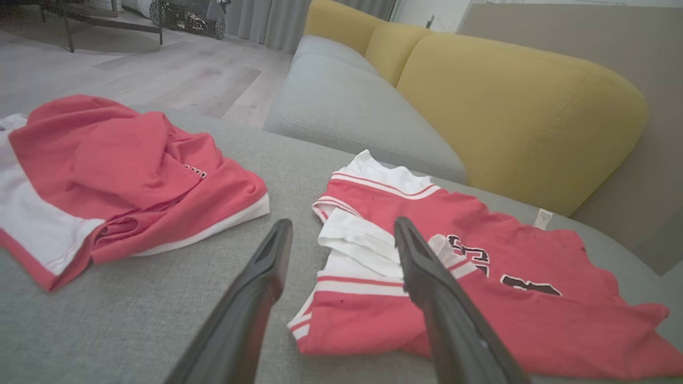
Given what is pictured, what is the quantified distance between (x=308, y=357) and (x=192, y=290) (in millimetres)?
93

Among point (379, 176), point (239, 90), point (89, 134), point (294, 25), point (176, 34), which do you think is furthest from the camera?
point (294, 25)

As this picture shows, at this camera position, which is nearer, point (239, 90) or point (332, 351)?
point (332, 351)

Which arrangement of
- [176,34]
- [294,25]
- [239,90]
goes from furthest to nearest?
[294,25] → [176,34] → [239,90]

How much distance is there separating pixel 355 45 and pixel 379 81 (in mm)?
1544

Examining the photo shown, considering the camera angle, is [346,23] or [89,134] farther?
[346,23]

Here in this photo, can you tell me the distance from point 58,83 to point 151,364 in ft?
5.056

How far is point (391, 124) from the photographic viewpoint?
0.723m

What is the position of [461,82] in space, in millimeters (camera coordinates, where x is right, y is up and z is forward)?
(432, 433, 924)

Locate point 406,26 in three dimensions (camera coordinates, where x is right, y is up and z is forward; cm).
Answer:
(44.0, 119.8, 173.8)

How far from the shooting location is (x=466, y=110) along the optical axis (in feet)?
2.828

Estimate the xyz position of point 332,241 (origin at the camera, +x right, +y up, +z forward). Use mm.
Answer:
(-8, -32, 223)

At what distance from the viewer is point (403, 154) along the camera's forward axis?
0.652 meters

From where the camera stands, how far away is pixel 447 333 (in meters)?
0.063

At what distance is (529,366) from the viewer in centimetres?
20.3

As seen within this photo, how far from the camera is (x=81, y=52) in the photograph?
4.430ft

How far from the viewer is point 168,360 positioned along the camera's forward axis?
0.485 feet

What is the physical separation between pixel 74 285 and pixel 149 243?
50 millimetres

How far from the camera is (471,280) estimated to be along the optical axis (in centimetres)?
24.0

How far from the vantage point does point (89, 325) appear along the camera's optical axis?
0.484ft

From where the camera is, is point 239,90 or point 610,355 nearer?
point 610,355

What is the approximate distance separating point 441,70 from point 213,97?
116.6 cm
